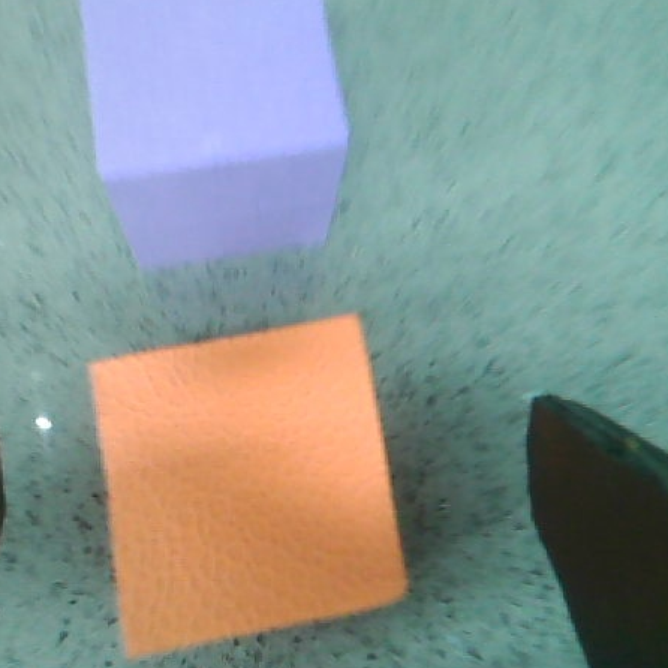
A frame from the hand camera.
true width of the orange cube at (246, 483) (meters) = 0.058
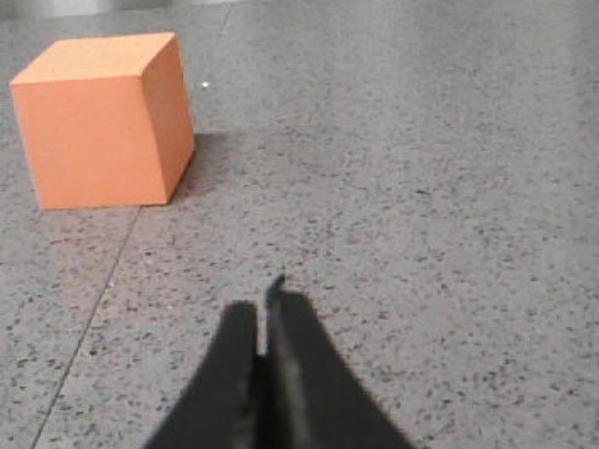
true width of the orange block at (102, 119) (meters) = 0.085
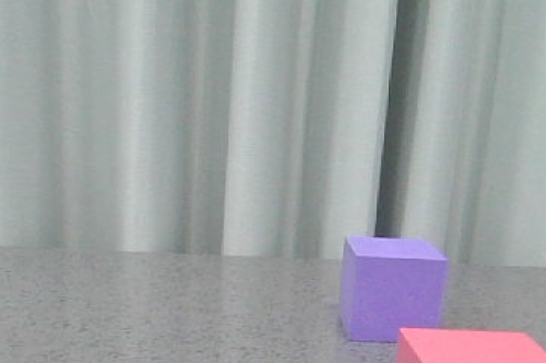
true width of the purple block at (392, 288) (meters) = 0.072
